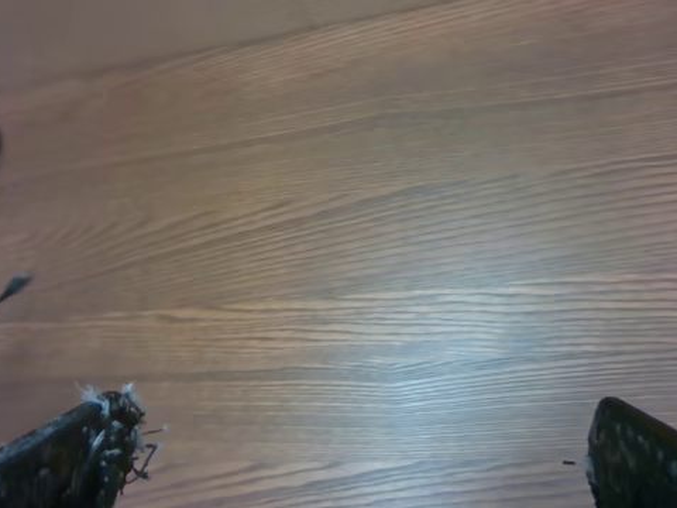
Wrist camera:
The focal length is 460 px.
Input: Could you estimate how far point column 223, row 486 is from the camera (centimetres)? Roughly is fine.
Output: Around 46 centimetres
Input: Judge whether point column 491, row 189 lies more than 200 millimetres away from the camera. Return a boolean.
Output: True
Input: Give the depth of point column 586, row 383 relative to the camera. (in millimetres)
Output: Around 401 millimetres
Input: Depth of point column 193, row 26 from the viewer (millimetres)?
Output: Around 628 millimetres
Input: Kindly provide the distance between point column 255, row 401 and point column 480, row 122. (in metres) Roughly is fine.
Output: Around 0.39 metres
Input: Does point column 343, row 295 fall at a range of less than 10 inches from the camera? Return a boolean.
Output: False
